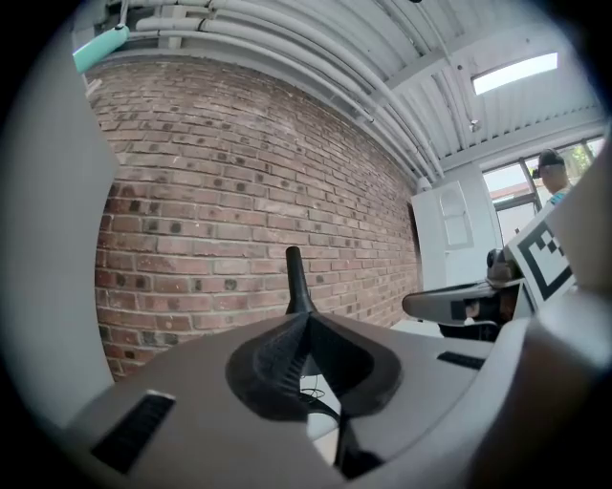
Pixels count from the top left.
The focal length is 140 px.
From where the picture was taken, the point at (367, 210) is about 93.0 centimeters away.
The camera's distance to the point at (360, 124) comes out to 119.4 centimeters.
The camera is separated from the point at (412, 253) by 133.2 centimeters.
